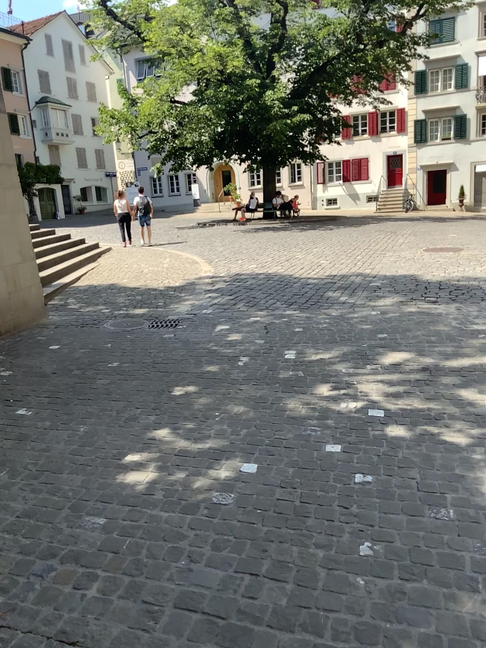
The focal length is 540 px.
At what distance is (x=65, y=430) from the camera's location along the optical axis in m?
3.38

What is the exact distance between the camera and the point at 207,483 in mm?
2668

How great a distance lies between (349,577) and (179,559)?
2.15 feet

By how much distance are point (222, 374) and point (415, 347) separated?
177cm

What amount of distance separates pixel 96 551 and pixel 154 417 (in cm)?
137

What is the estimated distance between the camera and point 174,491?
2607mm

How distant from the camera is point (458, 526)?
2.27 meters

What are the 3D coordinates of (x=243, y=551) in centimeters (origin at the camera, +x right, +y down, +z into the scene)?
(0, 92, 215)

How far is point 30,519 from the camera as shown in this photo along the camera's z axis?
2441 mm

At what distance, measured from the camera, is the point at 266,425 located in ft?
11.0

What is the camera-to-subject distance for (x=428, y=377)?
4.08 m

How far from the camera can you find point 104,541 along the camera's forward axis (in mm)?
2246

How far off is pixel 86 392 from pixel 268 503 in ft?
6.71

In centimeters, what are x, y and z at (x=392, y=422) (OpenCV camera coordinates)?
(92, 62, 333)

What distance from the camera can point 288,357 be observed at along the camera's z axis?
4.66m

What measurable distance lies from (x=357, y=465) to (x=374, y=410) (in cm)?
79

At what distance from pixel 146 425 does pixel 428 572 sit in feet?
6.33

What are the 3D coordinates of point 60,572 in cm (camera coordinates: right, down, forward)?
(-71, 97, 208)
